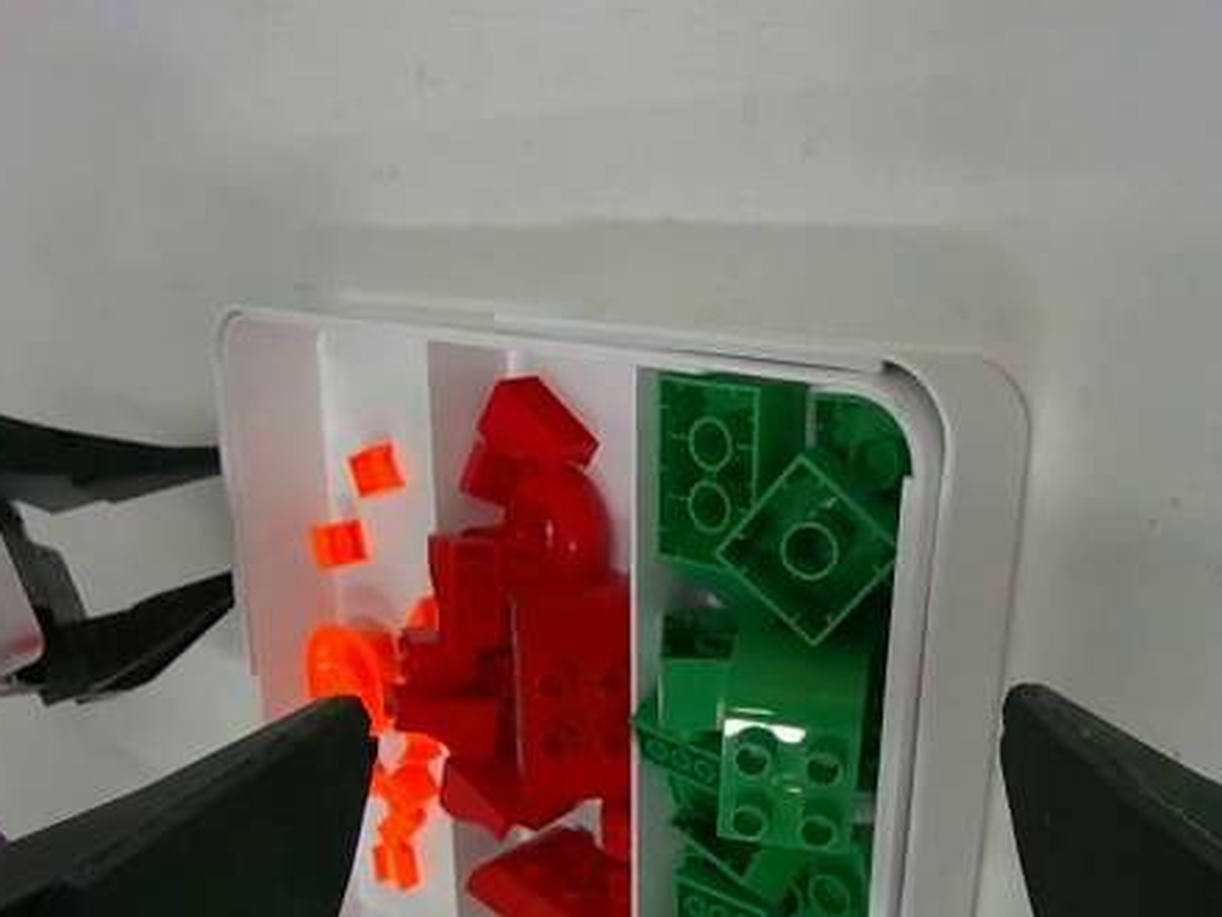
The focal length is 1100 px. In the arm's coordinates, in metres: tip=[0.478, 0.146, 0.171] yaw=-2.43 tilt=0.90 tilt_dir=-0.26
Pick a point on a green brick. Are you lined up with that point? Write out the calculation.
Green brick: pixel (731, 432)
Spot straight below the gripper: (1046, 566)
Error right in the image ≈ -0.067 m
Error up in the image ≈ 0.033 m
Image right, in the arm's axes = (cos(yaw), sin(yaw)) = (cos(-2.43), sin(-2.43)) = (-0.757, -0.653)
Image up, in the arm's axes = (-sin(yaw), cos(yaw)) = (0.653, -0.757)
Move = error right × image right + error up × image up = -0.067 × (-0.757, -0.653) + 0.033 × (0.653, -0.757) = (0.072, 0.019) m
Target = tip + move = (0.478, 0.146) + (0.072, 0.019) = (0.550, 0.165) m
Length of the move = √(0.072² + 0.019²) = 0.074 m
Lined up (within 0.02 m)? 0.074 ≥ 0.02, so no
